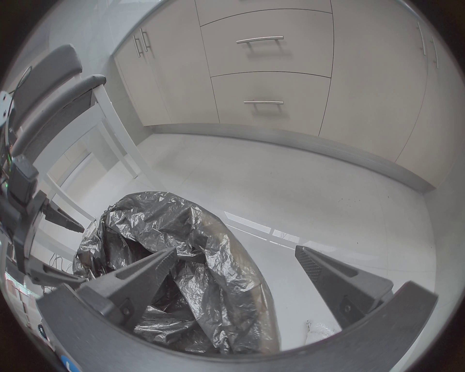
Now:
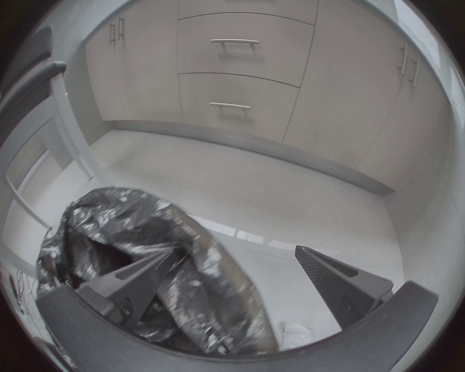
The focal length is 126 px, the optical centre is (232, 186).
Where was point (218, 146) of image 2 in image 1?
[254, 143]
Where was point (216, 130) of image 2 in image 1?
[251, 128]
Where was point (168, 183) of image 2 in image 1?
[208, 179]
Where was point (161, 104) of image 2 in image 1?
[197, 107]
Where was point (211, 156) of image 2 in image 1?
[248, 153]
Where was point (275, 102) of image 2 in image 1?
[307, 95]
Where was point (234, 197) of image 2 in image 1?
[271, 192]
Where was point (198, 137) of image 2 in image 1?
[234, 135]
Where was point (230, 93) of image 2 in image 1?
[261, 90]
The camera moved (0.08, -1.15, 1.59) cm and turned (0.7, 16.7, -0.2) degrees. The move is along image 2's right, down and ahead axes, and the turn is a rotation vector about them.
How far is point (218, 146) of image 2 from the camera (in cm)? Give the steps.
Same point in image 1: (254, 143)
Lens distortion: small
With the camera's turn undone = (254, 143) rotated by (-0.7, -16.7, 0.2) degrees = (217, 145)
Disparity in x = 217 - 218 = -1 px, too small to triangulate
Estimated depth ≈ 61.1 cm
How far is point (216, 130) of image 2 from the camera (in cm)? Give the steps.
Same point in image 1: (251, 128)
Lens distortion: small
With the camera's turn undone = (251, 128) rotated by (-0.7, -16.7, 0.2) degrees = (214, 130)
Disparity in x = 214 - 216 = -2 px, too small to triangulate
Estimated depth ≈ 55.8 cm
